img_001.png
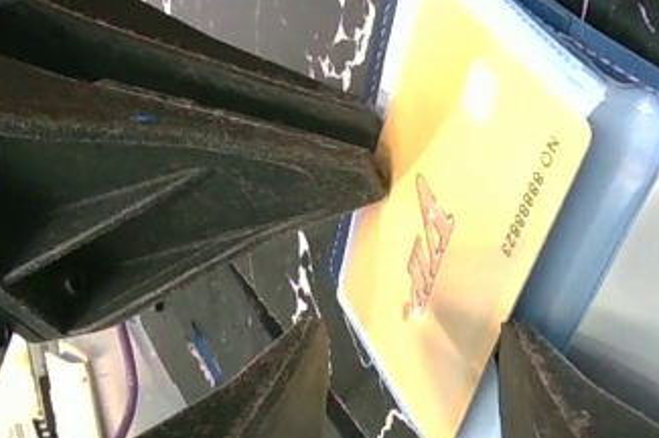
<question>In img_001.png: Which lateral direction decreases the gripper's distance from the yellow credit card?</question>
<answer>right</answer>
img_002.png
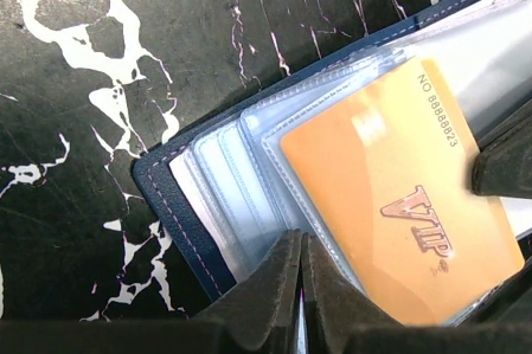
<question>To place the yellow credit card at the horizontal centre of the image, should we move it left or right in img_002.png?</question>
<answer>left</answer>
